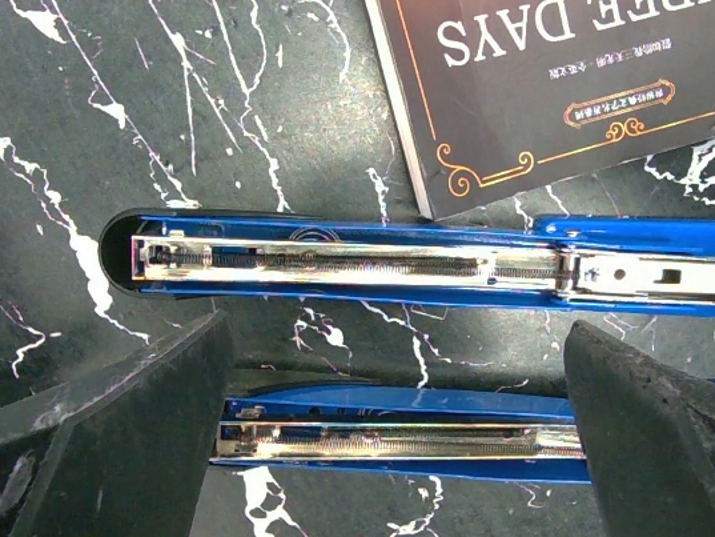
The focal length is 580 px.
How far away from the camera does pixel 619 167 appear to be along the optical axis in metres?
0.195

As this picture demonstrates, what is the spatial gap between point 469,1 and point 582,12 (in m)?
0.038

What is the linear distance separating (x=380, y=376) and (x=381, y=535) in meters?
0.063

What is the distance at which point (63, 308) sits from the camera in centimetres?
20.5

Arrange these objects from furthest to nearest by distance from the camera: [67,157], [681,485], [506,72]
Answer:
[67,157] > [506,72] > [681,485]

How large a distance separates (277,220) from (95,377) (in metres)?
0.101

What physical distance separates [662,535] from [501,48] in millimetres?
140

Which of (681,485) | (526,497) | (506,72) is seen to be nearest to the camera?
(681,485)

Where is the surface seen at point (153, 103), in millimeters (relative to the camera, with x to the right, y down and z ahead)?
(-66, -54, 193)

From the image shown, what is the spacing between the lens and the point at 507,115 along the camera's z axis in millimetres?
178

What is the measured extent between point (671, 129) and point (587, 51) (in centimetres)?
3.9

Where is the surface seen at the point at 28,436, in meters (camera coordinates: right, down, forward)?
(-0.042, 0.021, 0.077)

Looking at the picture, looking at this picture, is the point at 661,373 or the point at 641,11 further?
the point at 641,11

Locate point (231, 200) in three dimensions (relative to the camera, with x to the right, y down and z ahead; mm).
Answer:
(-42, -23, 199)

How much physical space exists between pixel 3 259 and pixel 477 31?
0.567 feet

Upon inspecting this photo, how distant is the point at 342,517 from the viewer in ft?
0.718

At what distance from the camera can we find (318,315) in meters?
0.205

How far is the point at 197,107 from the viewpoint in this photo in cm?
19.3

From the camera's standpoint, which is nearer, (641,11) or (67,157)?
(641,11)

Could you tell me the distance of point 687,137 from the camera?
0.183 m

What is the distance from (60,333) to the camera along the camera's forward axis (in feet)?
0.678

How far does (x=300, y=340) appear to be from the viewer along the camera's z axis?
8.15 inches

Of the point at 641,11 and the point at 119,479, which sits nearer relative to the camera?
the point at 119,479
